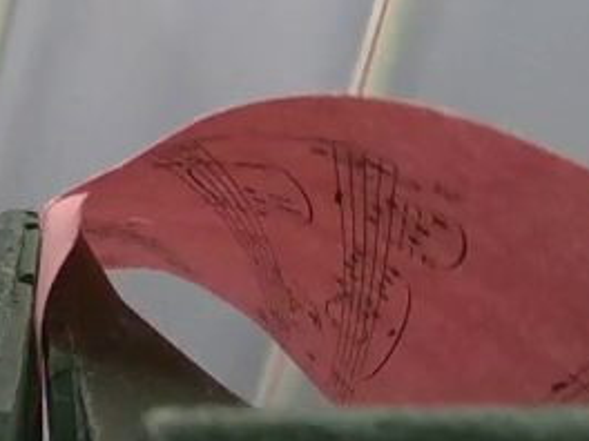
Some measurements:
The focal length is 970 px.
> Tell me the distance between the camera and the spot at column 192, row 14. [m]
around 0.843 meters
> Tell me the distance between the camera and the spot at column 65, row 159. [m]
around 0.888 meters
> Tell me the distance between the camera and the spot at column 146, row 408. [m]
around 0.077 meters
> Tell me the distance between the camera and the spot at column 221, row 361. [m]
around 0.883 meters
